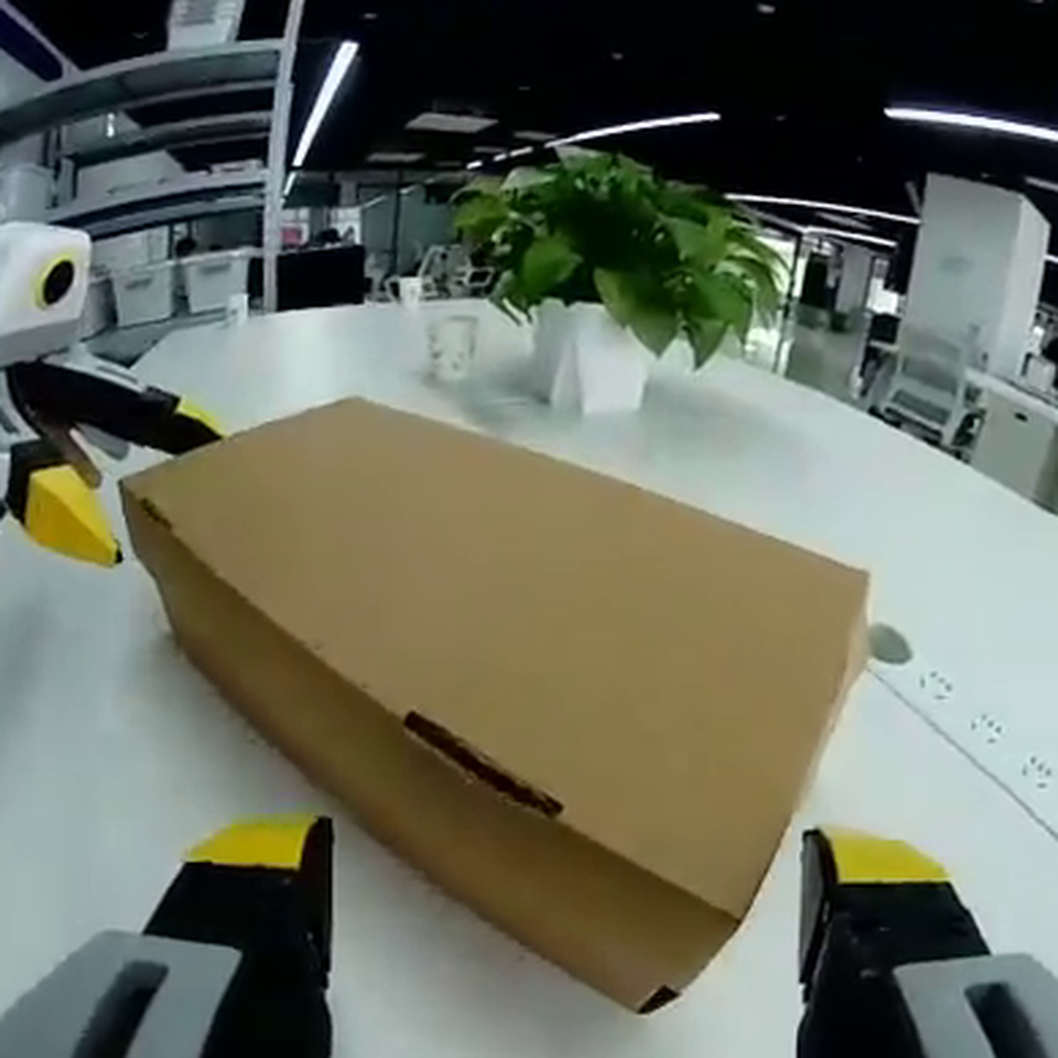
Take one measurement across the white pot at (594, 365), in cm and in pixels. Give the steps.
Real size ~ 13.3 cm
Edge pixels: (537, 355), (651, 362)
Size in pixels = sqrt((651 - 537)**2 + (362 - 355)**2) = 114 px
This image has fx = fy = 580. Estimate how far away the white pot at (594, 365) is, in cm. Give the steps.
Distance = focal length * real size / size in pixels = 580 * 13.3 / 114 = 67.7 cm
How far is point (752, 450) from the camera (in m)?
0.602
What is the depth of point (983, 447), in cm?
231.8
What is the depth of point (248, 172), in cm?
149.3
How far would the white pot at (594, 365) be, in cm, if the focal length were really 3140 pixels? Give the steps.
Distance = focal length * real size / size in pixels = 3140 * 13.3 / 114 = 366.3 cm
